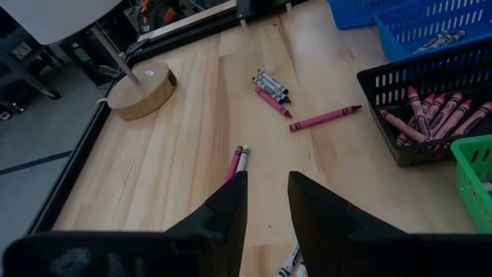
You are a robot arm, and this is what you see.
- Is the claw hovering to the left of the pinkish-red crayon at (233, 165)? (yes/no)
- no
- Direction check: does moving the pinkish-red crayon to the black tray at (450, 71) mean going left or right in the image?
- right
- Is the gripper to the left or right of the green tray at (472, 148) in the image?
- left
